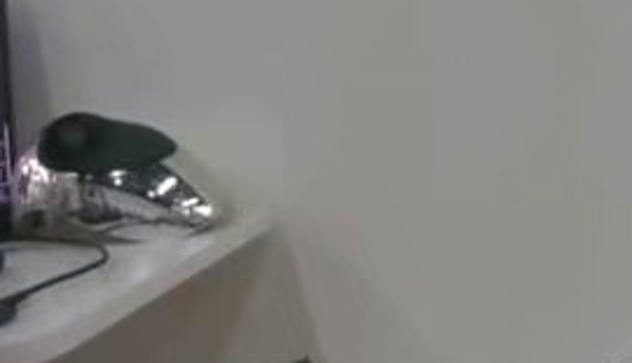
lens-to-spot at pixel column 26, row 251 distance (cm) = 69.9
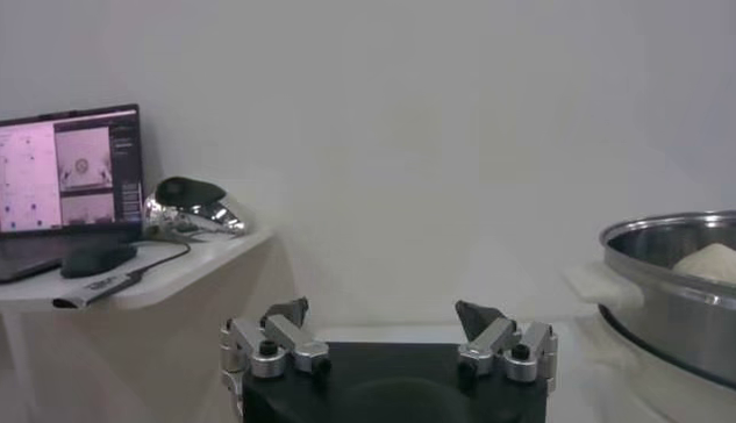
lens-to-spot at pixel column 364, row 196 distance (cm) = 71.6
